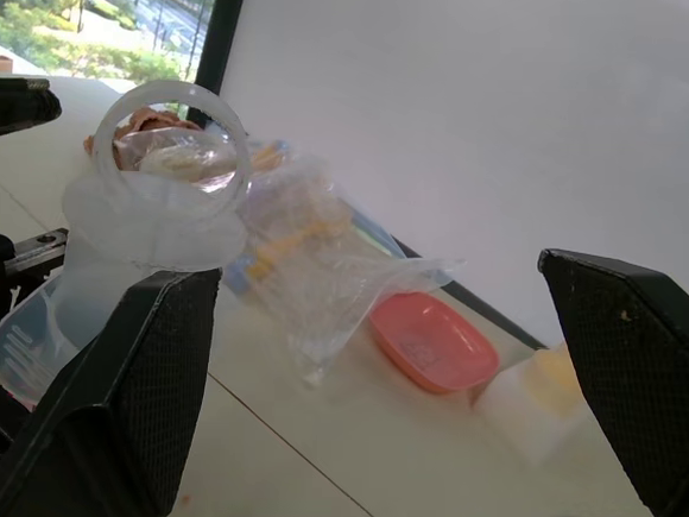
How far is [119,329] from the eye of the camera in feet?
0.218

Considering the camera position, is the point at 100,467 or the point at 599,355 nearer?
the point at 100,467

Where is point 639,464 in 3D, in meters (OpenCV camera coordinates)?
(0.046, 0.032, 0.074)

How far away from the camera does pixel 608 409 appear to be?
8.1 cm

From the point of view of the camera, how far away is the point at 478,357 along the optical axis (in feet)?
1.840

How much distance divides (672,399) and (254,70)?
926 millimetres

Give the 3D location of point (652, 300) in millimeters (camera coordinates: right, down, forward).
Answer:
(47, 6, 73)

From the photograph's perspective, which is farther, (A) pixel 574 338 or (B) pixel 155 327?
(A) pixel 574 338

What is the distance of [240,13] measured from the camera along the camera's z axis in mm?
881

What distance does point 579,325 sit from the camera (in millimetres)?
89

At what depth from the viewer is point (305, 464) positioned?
14.46 inches

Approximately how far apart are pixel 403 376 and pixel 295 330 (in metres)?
0.129

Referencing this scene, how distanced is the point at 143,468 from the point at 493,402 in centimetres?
47.9

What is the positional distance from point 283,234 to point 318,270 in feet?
0.245

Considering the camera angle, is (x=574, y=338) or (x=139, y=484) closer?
(x=139, y=484)

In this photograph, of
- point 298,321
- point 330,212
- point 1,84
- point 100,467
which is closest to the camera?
point 100,467

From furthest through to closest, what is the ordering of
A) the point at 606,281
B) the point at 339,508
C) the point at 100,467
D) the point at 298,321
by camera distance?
the point at 298,321 > the point at 339,508 > the point at 606,281 > the point at 100,467

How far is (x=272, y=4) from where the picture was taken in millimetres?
839

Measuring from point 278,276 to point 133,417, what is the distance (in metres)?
0.447

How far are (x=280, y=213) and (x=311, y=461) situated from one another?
0.307m

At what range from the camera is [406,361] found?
0.488 m

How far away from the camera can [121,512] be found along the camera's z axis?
2.53 inches

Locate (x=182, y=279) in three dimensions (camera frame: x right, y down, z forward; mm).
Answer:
(-29, 4, 83)
